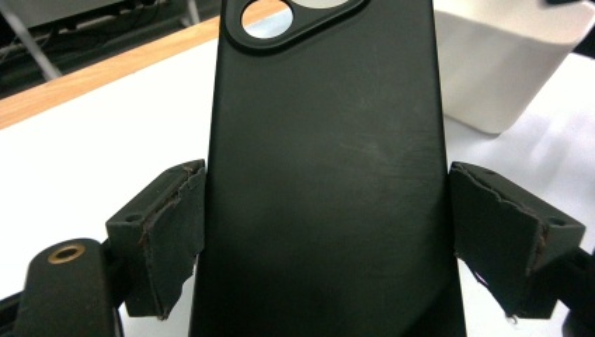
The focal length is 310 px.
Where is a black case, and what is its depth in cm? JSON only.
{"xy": [327, 263], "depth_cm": 9.1}
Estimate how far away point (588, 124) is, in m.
0.297
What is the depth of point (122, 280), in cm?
6.5
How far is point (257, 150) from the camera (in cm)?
10.0
